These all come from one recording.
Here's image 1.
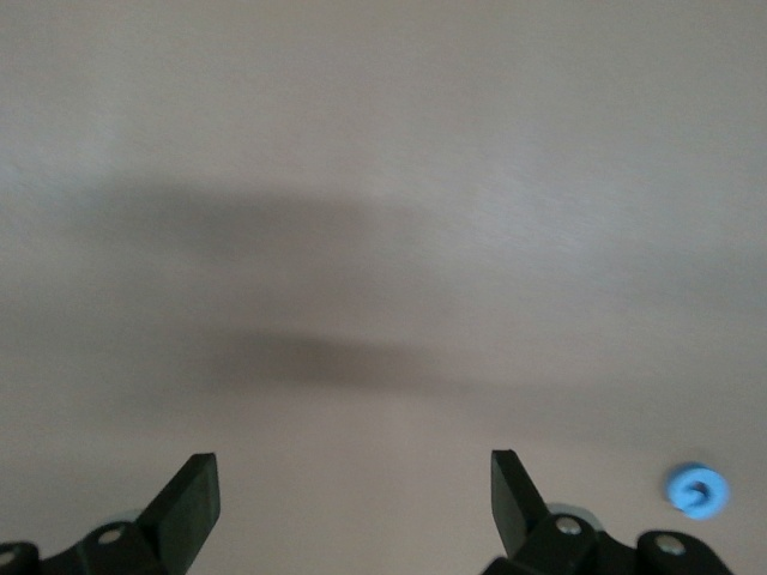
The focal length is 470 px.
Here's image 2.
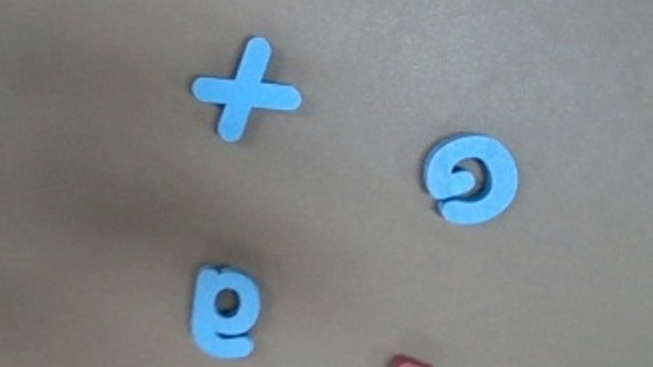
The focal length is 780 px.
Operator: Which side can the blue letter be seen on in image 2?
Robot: Left.
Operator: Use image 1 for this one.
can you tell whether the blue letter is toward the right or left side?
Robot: Right.
